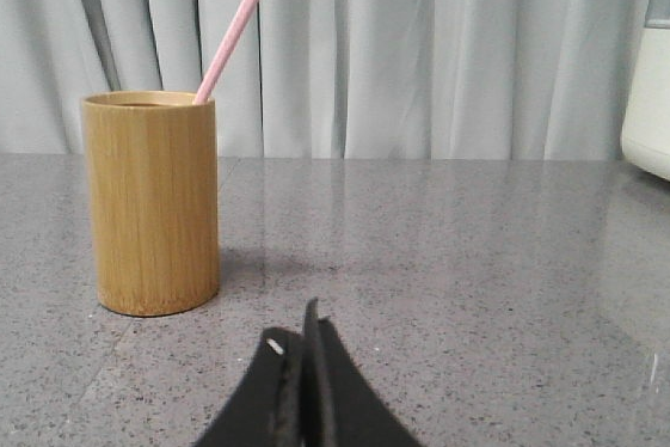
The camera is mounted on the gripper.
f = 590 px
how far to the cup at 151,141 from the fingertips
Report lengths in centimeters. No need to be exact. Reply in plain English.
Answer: Approximately 24 cm.
